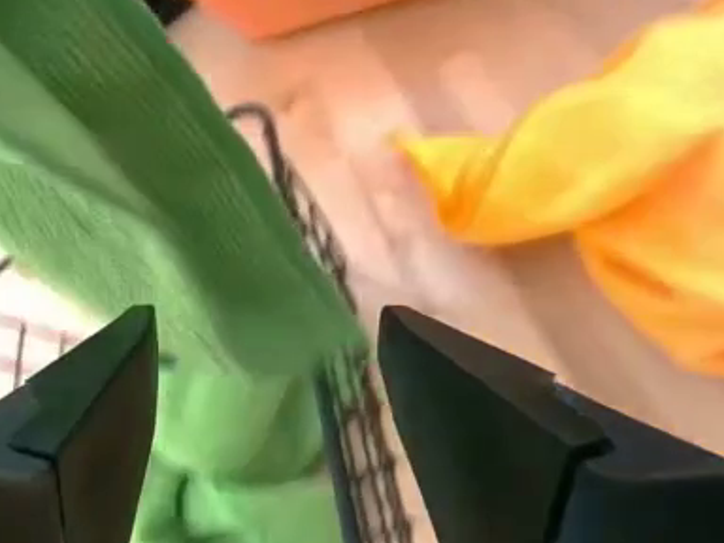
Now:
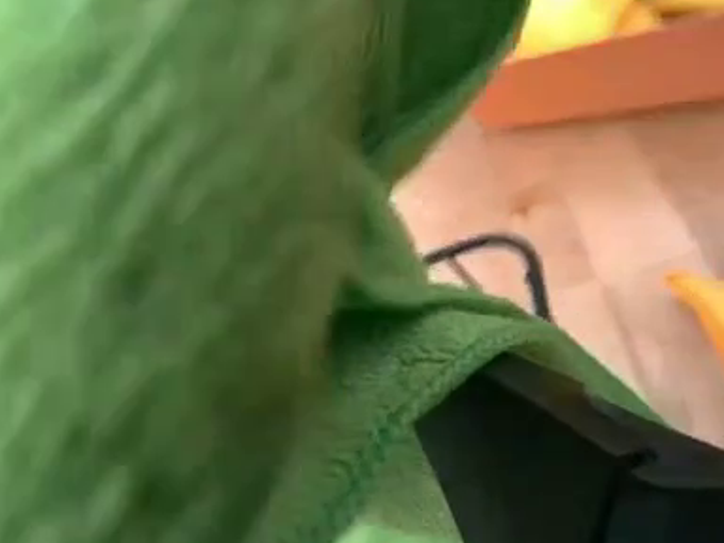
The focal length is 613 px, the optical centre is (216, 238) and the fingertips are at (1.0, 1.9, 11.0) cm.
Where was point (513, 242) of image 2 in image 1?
[258, 110]
